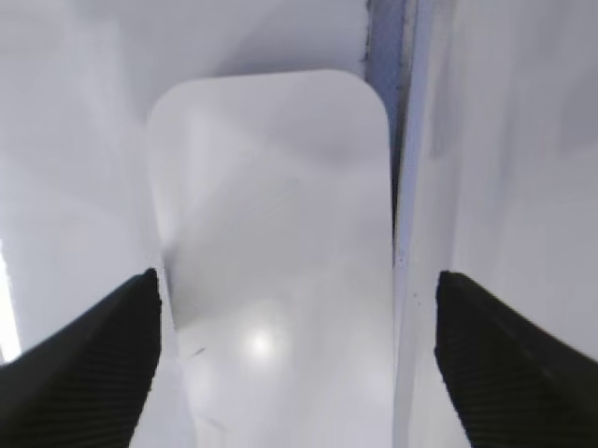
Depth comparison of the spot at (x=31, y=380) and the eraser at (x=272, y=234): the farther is the eraser at (x=272, y=234).
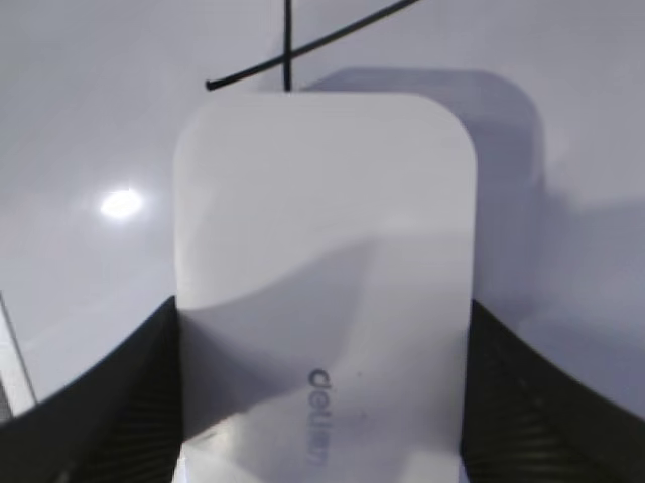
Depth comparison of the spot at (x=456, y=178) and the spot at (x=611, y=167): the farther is the spot at (x=611, y=167).
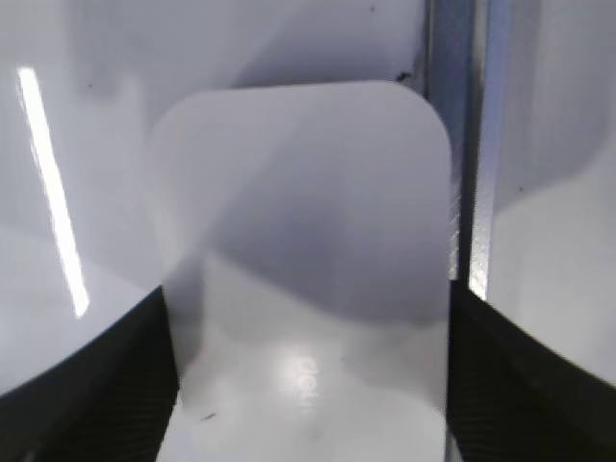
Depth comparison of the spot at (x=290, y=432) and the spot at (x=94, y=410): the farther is the spot at (x=290, y=432).
